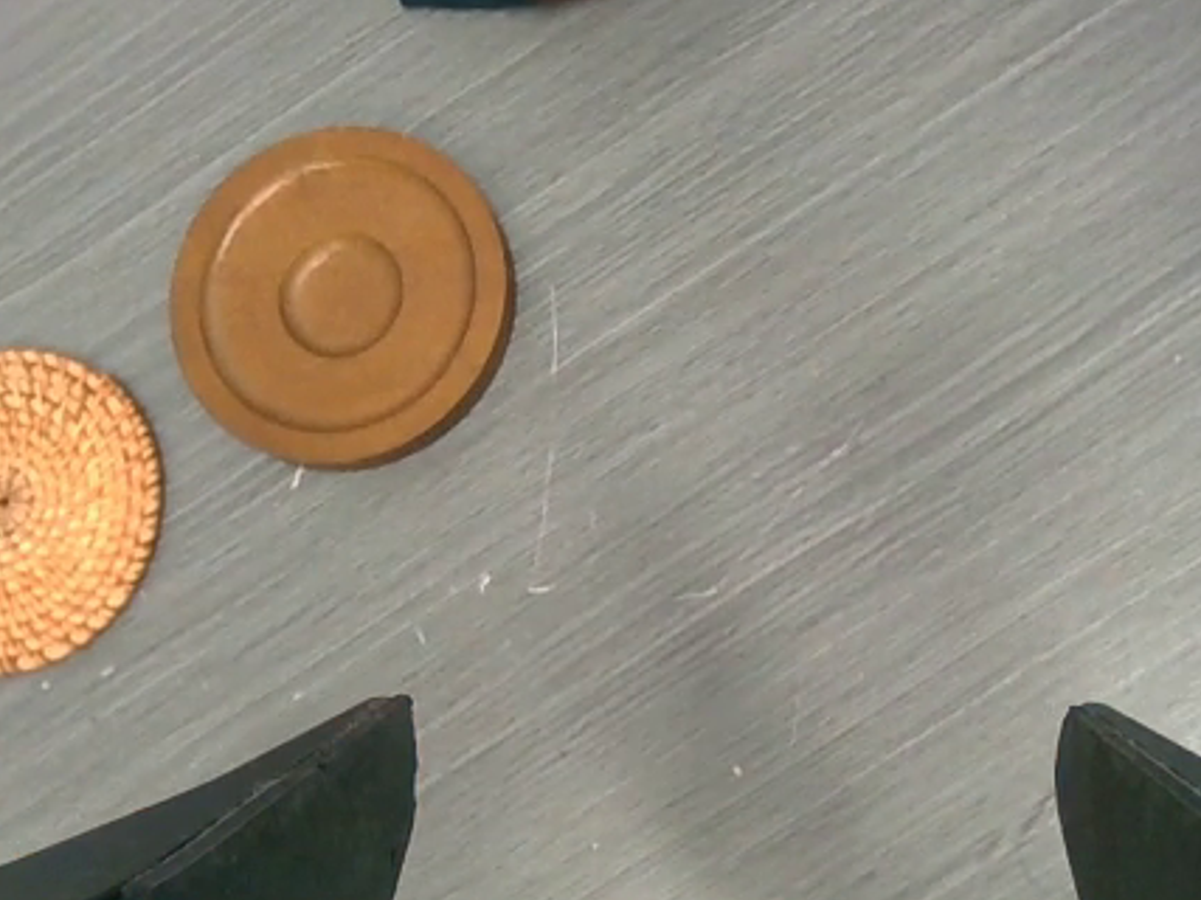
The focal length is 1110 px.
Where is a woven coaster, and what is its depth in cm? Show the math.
Pixel: (15, 471)
Endpoints: (12, 352), (12, 670)
Apparent size = 670 - 352 = 318 px
Real size ≈ 10.4 cm
Distance from the camera = focal length × real size / apparent size = 1110 × 10.4 / 318 = 36.3 cm
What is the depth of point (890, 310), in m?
0.34
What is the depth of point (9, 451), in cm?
35.5
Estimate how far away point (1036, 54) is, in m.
0.34
